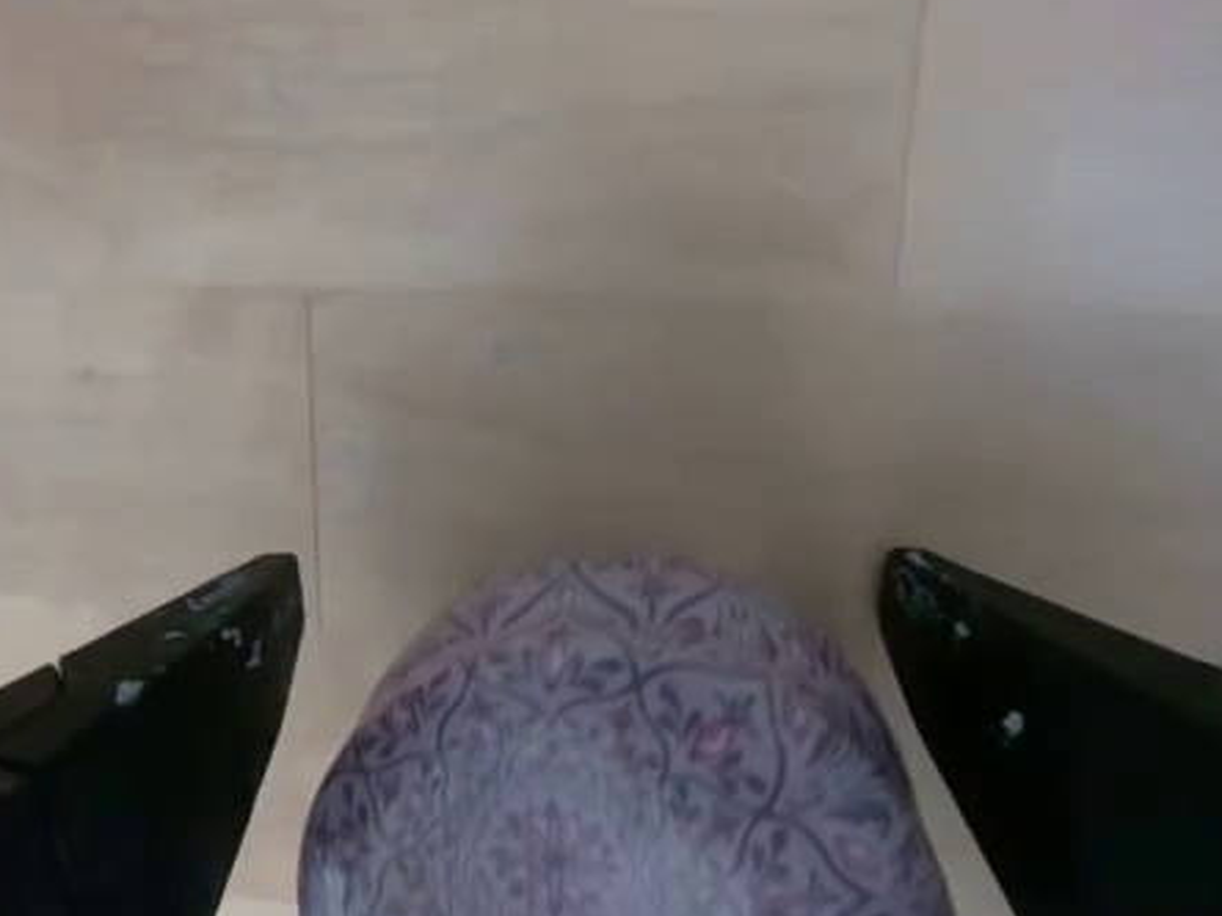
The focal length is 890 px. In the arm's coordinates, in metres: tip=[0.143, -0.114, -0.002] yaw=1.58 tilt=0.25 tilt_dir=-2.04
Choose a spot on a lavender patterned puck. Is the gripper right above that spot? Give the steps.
Lavender patterned puck: at (622, 746)
Where the gripper would land: (586, 587)
Gap right in the image ≈ 0.008 m
Gap up in the image ≈ 0.002 m
Image right, in the arm's axes = (cos(yaw), sin(yaw)) = (cos(1.58), sin(1.58)) = (-0.009, 1.000)
Image up, in the arm's axes = (-sin(yaw), cos(yaw)) = (-1.000, -0.009)
Move = gap right · image right + gap up · image up = 0.008 · (-0.009, 1.000) + 0.002 · (-1.000, -0.009) = (-0.002, 0.008) m
Target = tip + move = (0.143, -0.114) + (-0.002, 0.008) = (0.141, -0.106) m
Length of the move = √((-0.002)² + 0.008²) = 0.008 m
Lined up (within 0.02 m)? 0.008 < 0.02, so yes
